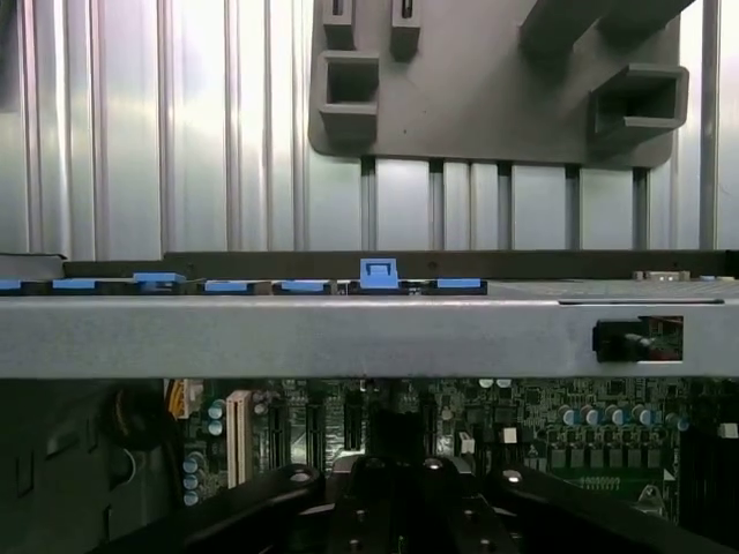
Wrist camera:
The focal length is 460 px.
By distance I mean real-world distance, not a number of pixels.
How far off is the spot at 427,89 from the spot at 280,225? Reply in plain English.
The 3D distance between the spot at 280,225 and the spot at 427,89 comes to 11.5 cm.
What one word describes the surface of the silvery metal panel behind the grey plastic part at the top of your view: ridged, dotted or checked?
Ridged
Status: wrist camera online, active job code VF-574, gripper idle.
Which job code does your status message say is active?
The active job code is VF-574.
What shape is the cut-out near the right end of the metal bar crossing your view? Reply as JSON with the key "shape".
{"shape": "rectangular"}
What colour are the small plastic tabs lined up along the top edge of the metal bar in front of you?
Light blue
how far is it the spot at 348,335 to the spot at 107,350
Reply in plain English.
The estimated distance from the spot at 107,350 to the spot at 348,335 is 5.2 cm.
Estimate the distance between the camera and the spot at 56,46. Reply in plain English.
In this image, the depth of the spot at 56,46 is roughly 26.1 cm.
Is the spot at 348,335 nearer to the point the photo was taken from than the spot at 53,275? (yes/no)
Yes
